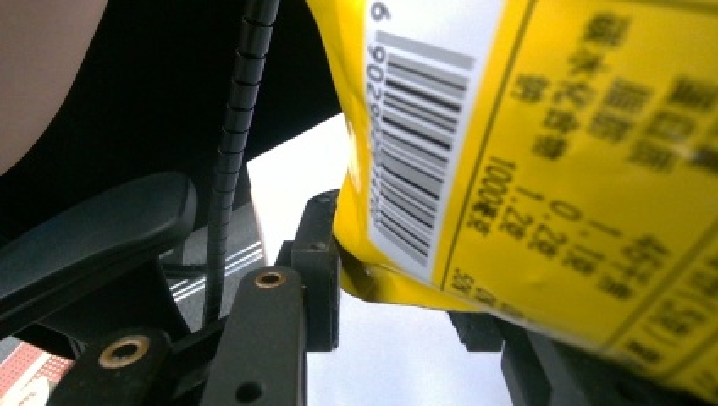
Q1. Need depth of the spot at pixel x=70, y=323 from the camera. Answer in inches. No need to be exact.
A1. 11

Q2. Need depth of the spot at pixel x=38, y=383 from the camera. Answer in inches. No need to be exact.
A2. 58

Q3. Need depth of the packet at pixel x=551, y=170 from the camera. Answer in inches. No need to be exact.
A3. 2

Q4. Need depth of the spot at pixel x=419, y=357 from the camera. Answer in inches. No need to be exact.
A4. 8

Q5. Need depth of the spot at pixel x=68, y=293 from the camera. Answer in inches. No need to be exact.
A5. 10

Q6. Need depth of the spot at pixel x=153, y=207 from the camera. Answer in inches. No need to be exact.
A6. 10

